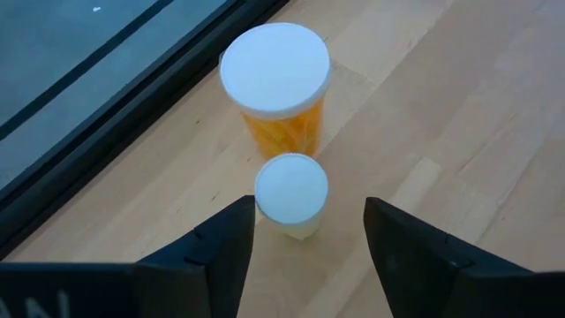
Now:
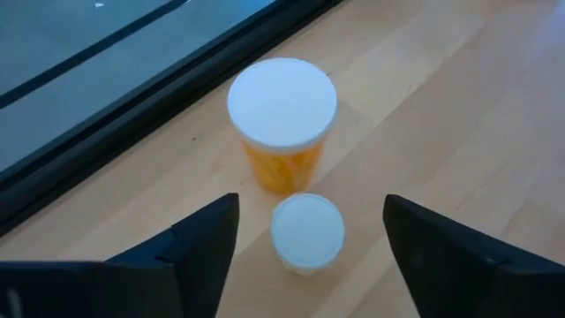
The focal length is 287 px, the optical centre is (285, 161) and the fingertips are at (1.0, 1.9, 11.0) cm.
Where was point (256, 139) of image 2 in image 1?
[251, 106]
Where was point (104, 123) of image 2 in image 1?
[109, 116]
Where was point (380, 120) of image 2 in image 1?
[382, 80]
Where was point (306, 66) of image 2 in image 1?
[297, 28]
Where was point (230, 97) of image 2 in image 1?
[222, 68]
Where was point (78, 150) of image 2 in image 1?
[88, 146]
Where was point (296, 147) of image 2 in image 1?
[292, 110]
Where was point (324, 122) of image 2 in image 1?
[318, 81]
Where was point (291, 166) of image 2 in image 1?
[292, 131]
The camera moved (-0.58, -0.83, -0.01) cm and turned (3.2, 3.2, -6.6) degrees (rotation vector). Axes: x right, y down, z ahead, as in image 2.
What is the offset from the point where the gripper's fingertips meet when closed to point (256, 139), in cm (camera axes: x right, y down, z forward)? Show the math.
In image 1: (251, 106)
Lens distortion: small
Without the rotation = (251, 106) rotated by (-3.2, -3.2, 6.6) degrees = (241, 118)
Shift in y = 118 - 139 = -21 px
Pixels from centre = 118 - 161 = -43 px
Depth = (focal length * move down - pixels from centre * move ahead) / shift = (287 * (-0.83) - (-43) * (-0.01)) / (-21) = (-238.21 - 0.43) / (-21) = -238.64 / (-21) = 11.4 cm
Right of the camera = (x - centre x) * depth / focal length = (256 - 285) * 11.4 / 287 = -1.2 cm
Down from the camera = (y - centre y) * depth / focal length = (139 - 161) * 11.4 / 287 = -0.9 cm
Offset = (right, down, depth) - fingertips = (-1.2, -0.9, 11.4) - (1.0, 1.9, 11.0) = (-2.2, -2.8, 0.4) cm
Between the fingers? no
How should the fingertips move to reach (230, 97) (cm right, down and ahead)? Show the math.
In image 1: (222, 68)
Lens distortion: small
Without the rotation = (222, 68) rotated by (-3.2, -3.2, 6.6) degrees = (216, 77)
Shift in y = 77 - 97 = -20 px
Pixels from centre = 77 - 161 = -84 px
Depth = (focal length * move down - pixels from centre * move ahead) / shift = (287 * (-0.83) - (-84) * (-0.01)) / (-20) = (-238.21 - 0.84) / (-20) = -239.05 / (-20) = 12.0 cm
Right of the camera = (x - centre x) * depth / focal length = (230 - 285) * 12.0 / 287 = -2.3 cm
Down from the camera = (y - centre y) * depth / focal length = (97 - 161) * 12.0 / 287 = -2.7 cm
Offset = (right, down, depth) - fingertips = (-2.3, -2.7, 12.0) - (1.0, 1.9, 11.0) = (-3.3, -4.6, 1.0) cm
Between the fingers? no
